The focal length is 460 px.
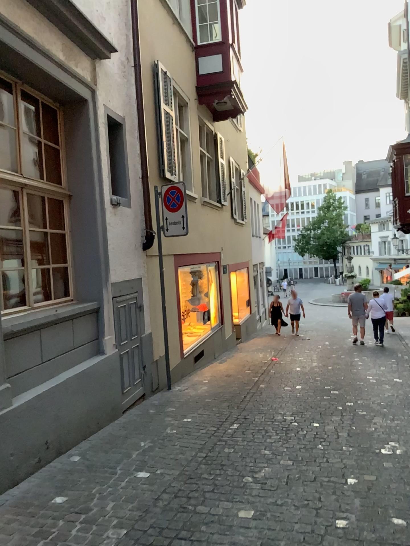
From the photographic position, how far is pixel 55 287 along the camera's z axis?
4930mm

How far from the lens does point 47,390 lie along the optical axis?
3.97 m

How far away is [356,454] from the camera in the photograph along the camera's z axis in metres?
4.00

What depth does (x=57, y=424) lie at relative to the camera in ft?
13.5

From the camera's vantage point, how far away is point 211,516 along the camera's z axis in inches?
118

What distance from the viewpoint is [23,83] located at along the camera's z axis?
15.0ft

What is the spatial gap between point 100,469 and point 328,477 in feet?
6.08

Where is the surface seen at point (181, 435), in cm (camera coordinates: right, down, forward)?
(-23, 172, 466)

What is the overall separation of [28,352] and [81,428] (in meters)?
1.13

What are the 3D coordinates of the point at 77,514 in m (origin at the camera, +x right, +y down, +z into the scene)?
(-0.85, 1.66, 3.06)

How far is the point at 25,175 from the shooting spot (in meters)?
4.68

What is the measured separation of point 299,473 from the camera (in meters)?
3.61

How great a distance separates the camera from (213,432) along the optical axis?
4.69 m

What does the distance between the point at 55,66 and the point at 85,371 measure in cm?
304

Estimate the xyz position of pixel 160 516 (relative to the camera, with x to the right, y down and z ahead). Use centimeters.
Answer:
(-29, 165, 302)
